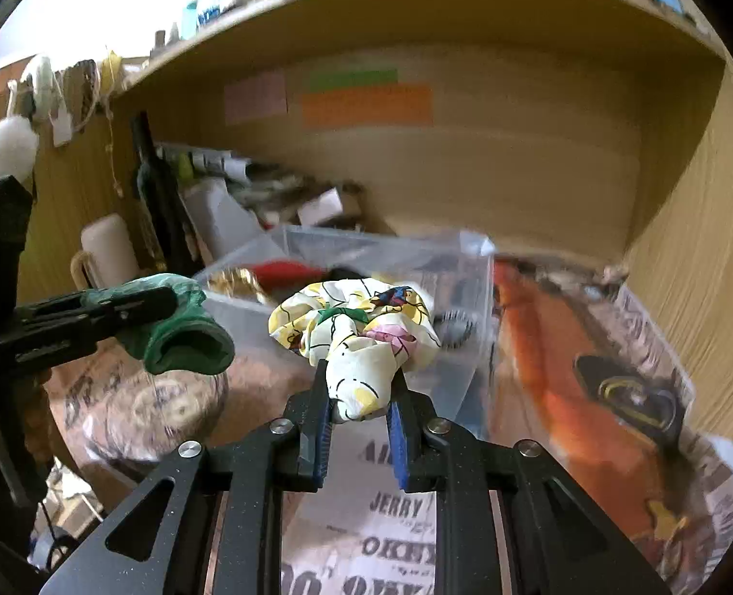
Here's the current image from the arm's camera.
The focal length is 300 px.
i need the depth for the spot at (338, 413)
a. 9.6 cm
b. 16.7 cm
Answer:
a. 9.6 cm
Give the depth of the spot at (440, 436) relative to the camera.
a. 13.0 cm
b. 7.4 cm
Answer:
b. 7.4 cm
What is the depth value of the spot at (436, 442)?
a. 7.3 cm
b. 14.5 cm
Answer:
a. 7.3 cm
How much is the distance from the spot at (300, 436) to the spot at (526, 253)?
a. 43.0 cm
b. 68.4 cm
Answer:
a. 43.0 cm
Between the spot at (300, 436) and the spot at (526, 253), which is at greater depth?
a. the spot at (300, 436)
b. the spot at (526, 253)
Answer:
b. the spot at (526, 253)
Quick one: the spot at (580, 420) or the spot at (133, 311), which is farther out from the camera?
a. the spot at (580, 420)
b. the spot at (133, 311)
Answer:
a. the spot at (580, 420)
